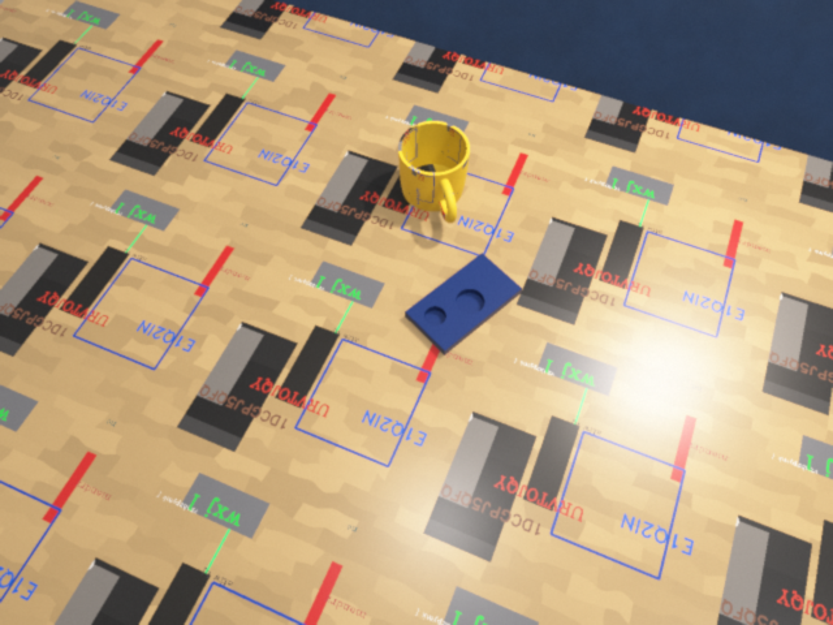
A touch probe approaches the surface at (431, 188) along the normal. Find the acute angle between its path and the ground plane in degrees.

2

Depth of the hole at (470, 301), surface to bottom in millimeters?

8

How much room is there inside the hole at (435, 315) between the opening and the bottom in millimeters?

9

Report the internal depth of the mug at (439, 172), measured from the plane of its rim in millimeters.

58

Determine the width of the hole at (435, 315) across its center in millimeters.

21

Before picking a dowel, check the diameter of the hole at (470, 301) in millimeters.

28

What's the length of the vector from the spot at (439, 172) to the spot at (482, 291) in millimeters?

159

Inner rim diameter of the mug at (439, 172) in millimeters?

66

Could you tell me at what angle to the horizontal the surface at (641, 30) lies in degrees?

90

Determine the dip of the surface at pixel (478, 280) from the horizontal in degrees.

0

